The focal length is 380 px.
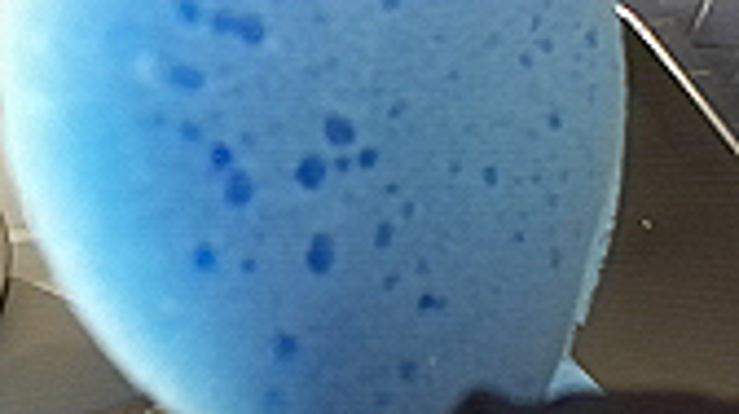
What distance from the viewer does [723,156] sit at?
0.634 feet

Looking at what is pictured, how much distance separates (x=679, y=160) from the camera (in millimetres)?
199

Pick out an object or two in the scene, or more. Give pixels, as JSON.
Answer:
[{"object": "sponge", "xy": [332, 200]}]

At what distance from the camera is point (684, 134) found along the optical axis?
7.77 inches

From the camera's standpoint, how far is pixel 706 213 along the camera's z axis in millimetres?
198

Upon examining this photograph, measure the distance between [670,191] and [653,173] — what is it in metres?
0.013

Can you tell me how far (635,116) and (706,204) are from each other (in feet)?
0.188

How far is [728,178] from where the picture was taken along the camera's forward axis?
0.193 metres

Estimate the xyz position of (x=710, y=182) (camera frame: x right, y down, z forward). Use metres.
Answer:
(0.180, -0.014, 0.196)

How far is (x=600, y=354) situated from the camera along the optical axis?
0.771 feet

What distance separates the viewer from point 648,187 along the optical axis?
0.207m

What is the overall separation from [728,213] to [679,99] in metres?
0.064

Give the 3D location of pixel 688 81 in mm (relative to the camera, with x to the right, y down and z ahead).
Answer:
(166, -65, 192)

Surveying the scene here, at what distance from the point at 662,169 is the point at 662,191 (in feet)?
0.039

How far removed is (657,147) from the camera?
7.96 inches
